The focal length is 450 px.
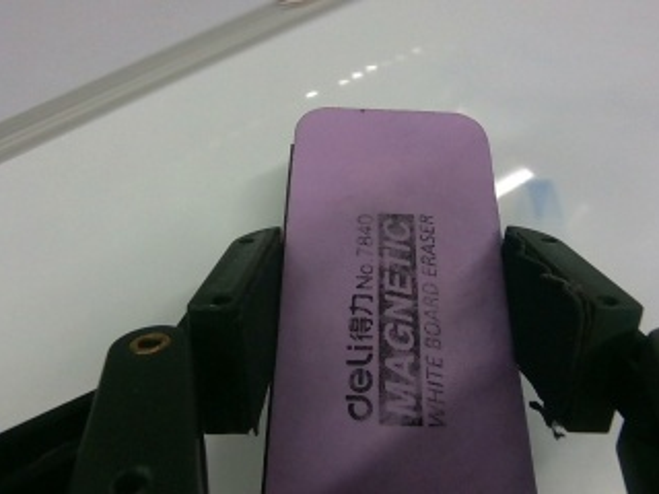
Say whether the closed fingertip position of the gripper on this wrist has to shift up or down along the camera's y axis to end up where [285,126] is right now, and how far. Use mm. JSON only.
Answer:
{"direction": "up", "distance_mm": 50}

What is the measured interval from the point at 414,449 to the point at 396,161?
2.31 inches

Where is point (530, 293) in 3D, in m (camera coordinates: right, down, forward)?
(0.036, 0.008, 0.078)

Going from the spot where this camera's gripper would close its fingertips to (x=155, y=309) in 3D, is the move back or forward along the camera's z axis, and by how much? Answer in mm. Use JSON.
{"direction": "forward", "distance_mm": 21}

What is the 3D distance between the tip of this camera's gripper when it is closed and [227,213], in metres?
0.06

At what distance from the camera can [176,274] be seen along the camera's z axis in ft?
0.45

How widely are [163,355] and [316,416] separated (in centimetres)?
2.8

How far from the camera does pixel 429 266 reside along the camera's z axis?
8.8 cm

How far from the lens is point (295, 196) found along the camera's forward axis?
0.10m

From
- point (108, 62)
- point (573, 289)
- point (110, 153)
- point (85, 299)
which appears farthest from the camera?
point (108, 62)

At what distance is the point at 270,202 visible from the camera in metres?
0.14

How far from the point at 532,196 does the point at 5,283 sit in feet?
0.55

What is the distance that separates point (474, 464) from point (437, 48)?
144mm

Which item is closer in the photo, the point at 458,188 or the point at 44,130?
the point at 458,188

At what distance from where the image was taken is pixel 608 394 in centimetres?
6.8

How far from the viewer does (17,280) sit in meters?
0.14

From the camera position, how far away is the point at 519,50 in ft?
0.53

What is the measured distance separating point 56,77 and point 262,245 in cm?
16.0

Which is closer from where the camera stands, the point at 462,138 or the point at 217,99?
the point at 462,138

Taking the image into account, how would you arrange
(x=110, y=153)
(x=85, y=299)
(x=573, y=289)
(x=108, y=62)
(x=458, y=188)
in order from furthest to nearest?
(x=108, y=62) → (x=110, y=153) → (x=85, y=299) → (x=458, y=188) → (x=573, y=289)

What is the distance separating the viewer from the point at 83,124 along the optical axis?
16.6 centimetres

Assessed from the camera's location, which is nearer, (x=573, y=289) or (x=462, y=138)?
(x=573, y=289)

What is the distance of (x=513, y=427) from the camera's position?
7.6cm

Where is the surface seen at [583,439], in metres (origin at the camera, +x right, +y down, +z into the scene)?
(0.062, 0.047, 0.105)

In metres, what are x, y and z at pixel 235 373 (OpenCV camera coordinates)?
(-0.015, 0.020, 0.070)

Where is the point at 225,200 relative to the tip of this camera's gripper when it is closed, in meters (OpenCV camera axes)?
(-0.048, -0.023, 0.034)

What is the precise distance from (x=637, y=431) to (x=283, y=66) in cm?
15.4
